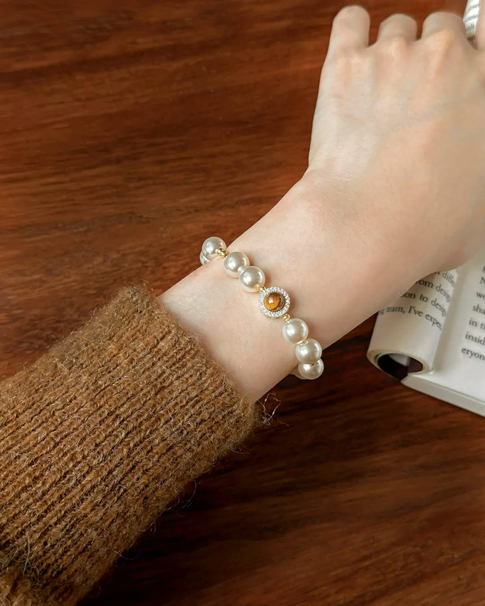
| real length of the bracelet at <269, 306> | 6.2 cm |
